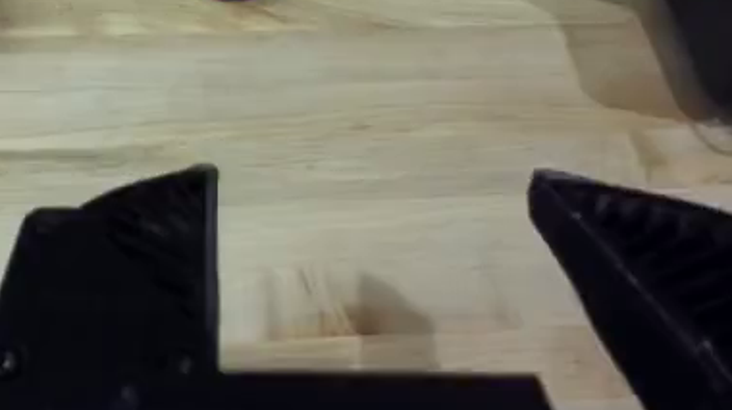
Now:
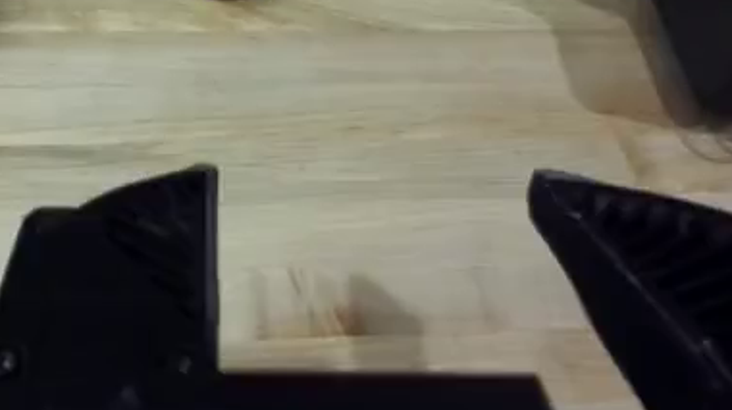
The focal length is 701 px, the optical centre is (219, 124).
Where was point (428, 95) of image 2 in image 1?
[436, 92]
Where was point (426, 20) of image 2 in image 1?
[433, 17]
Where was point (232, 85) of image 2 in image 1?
[238, 86]
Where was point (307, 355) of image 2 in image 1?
[318, 354]
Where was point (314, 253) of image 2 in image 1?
[324, 252]
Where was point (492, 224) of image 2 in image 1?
[502, 221]
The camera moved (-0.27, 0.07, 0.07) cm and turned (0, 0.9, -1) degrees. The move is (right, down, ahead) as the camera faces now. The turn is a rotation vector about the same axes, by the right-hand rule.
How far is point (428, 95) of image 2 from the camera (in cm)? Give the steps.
Same point in image 1: (436, 92)
Lens distortion: small
With the camera's turn undone = (436, 92) rotated by (0, -0.9, 1) degrees = (425, 96)
Parallax in x = 425 - 428 = -3 px, too small to triangulate
Depth by eye ≈ 53.2 cm
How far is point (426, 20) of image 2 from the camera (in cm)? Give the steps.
Same point in image 1: (433, 17)
Lens distortion: small
With the camera's turn undone = (433, 17) rotated by (0, -0.9, 1) degrees = (423, 21)
Parallax in x = 423 - 426 = -3 px, too small to triangulate
Depth by eye ≈ 55.8 cm
